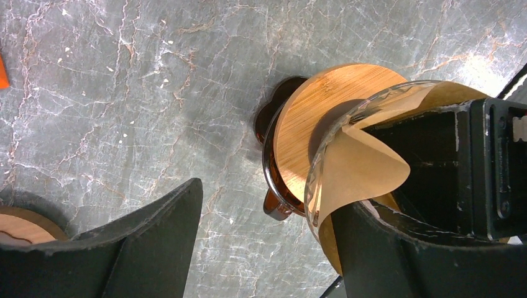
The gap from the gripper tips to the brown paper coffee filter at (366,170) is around 2.4 in.
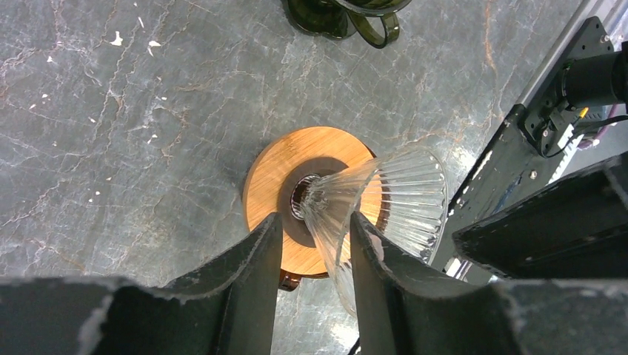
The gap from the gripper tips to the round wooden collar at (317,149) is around 2.7 in.
